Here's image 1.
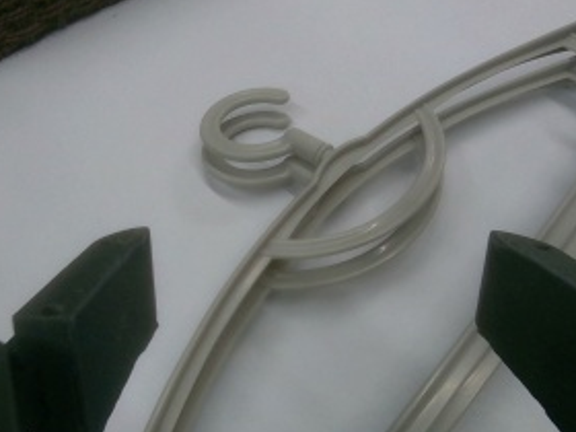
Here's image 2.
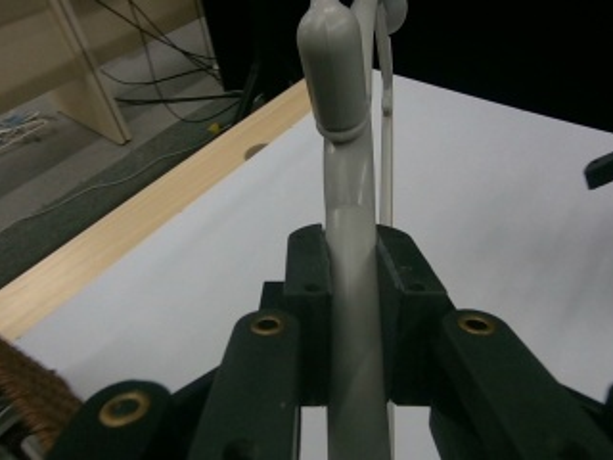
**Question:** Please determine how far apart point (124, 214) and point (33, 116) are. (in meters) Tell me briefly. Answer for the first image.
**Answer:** Just about 0.116 meters.

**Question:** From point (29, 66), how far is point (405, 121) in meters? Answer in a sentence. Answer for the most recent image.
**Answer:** It's about 1.280 meters.

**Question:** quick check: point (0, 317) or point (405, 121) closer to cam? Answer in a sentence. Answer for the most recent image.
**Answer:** Point (0, 317) is nearer.

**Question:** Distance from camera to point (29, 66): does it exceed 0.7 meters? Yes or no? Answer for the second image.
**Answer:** Yes

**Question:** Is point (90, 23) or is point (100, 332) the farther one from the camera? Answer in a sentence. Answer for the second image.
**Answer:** Point (90, 23) is deeper.

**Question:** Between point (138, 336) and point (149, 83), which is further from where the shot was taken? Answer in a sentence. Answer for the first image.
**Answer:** The farther one is point (149, 83).

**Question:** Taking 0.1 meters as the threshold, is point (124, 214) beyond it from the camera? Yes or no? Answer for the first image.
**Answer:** Yes

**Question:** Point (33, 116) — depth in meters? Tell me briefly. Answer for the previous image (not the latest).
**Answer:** Close to 0.294 meters.

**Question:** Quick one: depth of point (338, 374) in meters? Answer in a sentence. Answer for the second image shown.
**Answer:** I'd say 0.086 meters.

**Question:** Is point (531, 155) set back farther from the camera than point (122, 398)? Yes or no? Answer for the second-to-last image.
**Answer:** Yes

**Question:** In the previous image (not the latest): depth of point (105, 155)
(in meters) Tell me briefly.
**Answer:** About 0.269 meters.

